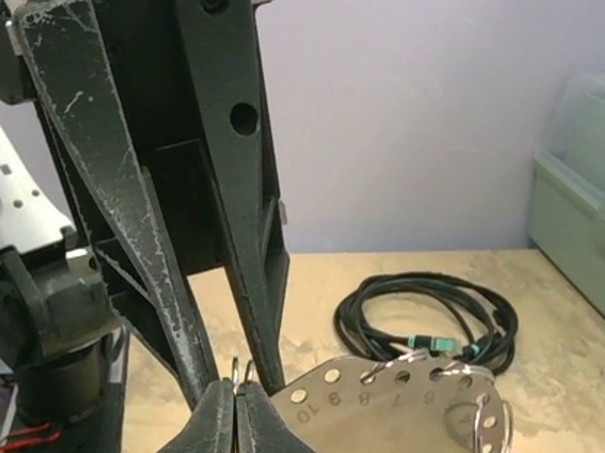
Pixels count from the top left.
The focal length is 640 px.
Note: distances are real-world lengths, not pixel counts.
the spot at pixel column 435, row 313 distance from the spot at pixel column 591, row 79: 0.317 m
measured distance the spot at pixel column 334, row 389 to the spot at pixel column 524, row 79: 0.679 m
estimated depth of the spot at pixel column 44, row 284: 0.402 m
